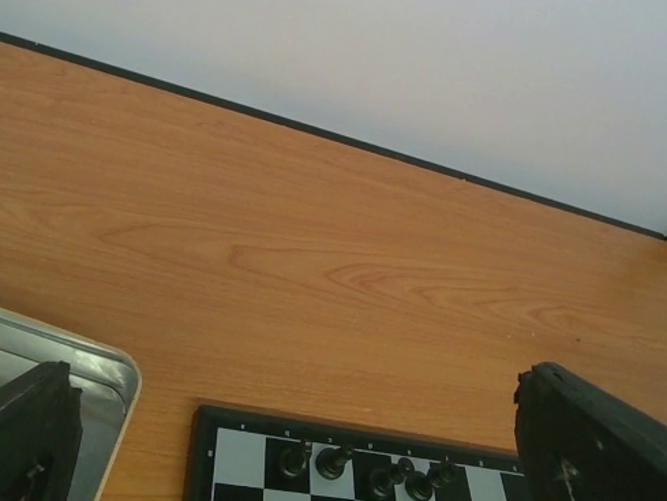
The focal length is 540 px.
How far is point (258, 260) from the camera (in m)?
0.468
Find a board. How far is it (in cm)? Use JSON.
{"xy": [236, 482], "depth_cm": 32.4}
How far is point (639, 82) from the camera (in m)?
0.635
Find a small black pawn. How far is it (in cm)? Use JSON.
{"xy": [330, 462], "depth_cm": 34.5}
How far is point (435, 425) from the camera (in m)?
0.428
